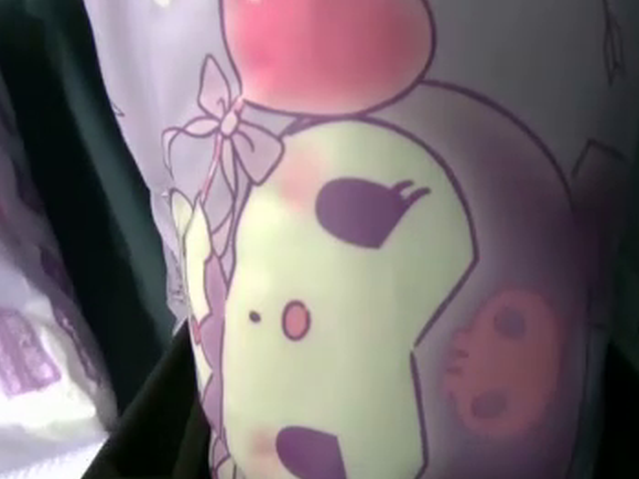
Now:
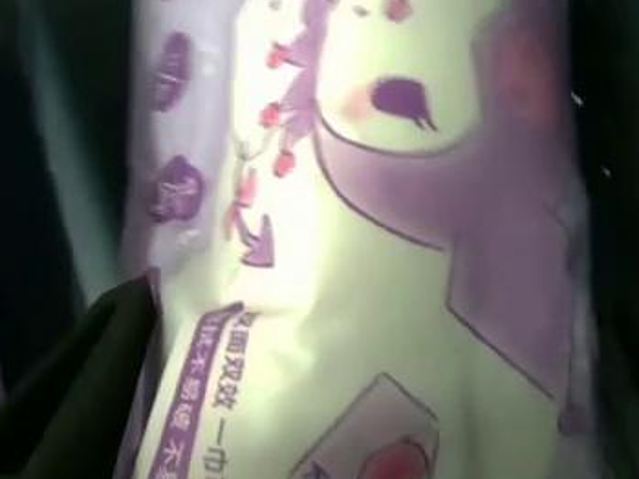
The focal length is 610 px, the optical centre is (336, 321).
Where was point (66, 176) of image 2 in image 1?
[96, 144]
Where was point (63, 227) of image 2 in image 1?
[97, 180]
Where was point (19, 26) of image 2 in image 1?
[48, 42]
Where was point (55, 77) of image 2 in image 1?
[79, 75]
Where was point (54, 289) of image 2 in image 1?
[95, 225]
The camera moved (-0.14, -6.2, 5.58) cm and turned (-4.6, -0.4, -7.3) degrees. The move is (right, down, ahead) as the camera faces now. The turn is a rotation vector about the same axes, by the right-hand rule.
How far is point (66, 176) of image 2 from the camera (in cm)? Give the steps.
Same point in image 1: (96, 144)
Lens distortion: small
Without the rotation = (96, 144) rotated by (4.6, 0.4, 7.3) degrees = (122, 60)
Parallax in y = 60 - 176 = -116 px
Pixels from centre = 60 - 321 = -261 px
Depth = (focal length * move down - pixels from centre * move ahead) / parallax = (610 * (-6.2) - (-261) * 5.58) / (-116) = (-3782 - (-1456.38)) / (-116) = -2325.62 / (-116) = 20.0 cm
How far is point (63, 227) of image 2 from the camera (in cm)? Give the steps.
Same point in image 1: (97, 180)
Lens distortion: small
Without the rotation = (97, 180) rotated by (4.6, 0.4, 7.3) degrees = (120, 98)
Parallax in y = 98 - 227 = -129 px
Pixels from centre = 98 - 321 = -223 px
Depth = (focal length * move down - pixels from centre * move ahead) / parallax = (610 * (-6.2) - (-223) * 5.58) / (-129) = (-3782 - (-1244.34)) / (-129) = -2537.66 / (-129) = 19.7 cm
